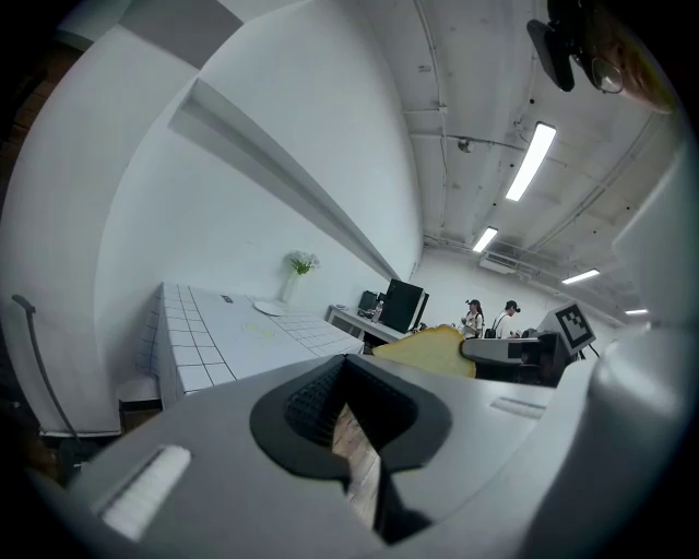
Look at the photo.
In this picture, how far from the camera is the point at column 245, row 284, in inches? 31.9 inches.
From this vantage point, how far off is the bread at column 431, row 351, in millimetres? 200 millimetres.
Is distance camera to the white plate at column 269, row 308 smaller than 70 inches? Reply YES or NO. YES.
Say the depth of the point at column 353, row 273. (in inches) 68.5 inches.
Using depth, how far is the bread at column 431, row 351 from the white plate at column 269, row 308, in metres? 0.811 metres.
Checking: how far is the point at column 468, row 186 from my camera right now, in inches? 83.4 inches.
